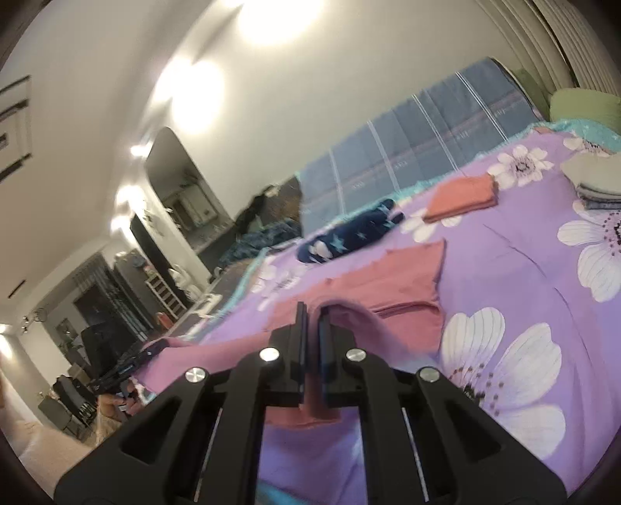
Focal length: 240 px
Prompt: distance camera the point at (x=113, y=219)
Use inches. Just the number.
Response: 142.7

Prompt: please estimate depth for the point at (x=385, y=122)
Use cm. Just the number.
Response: 112.5

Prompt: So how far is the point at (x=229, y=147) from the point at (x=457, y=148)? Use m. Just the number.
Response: 1.732

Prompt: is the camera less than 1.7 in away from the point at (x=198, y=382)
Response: nope

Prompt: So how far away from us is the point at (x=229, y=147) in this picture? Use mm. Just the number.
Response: 1852

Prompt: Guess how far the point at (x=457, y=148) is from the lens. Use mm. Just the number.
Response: 897

